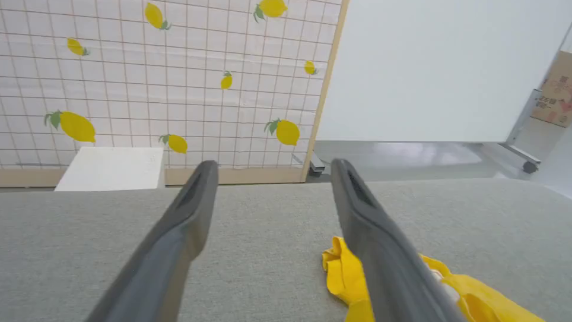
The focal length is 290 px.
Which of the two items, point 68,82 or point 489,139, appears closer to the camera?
point 68,82

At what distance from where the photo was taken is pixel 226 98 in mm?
805

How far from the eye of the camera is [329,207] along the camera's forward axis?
38.5 centimetres

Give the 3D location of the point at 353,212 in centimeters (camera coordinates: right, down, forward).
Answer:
(2.0, 1.5, 8.8)

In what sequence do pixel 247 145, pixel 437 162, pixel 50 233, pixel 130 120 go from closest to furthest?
pixel 50 233 → pixel 130 120 → pixel 247 145 → pixel 437 162

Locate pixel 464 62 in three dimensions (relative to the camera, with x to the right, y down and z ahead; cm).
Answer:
(73.0, -40.6, 120.7)

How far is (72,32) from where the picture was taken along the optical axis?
60.5 centimetres

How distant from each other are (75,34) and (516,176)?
1.806m

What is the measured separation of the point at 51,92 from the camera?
2.158ft

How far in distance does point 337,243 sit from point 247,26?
61.8 cm

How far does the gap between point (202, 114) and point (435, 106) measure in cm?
101.7

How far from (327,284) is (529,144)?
6.829ft

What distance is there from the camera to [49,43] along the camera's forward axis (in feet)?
1.975

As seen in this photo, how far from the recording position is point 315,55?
2.672ft

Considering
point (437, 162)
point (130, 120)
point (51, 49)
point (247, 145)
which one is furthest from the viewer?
point (437, 162)

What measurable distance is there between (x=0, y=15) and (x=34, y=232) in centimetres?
60.4

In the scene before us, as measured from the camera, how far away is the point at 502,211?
1.505 feet

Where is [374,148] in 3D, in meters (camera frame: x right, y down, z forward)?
(0.411, -0.060, 1.390)

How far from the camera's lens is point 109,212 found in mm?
307

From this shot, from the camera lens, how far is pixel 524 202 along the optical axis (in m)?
0.499

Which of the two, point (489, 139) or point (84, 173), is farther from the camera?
point (489, 139)

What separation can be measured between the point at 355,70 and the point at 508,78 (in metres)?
0.772

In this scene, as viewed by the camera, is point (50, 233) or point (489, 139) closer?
point (50, 233)
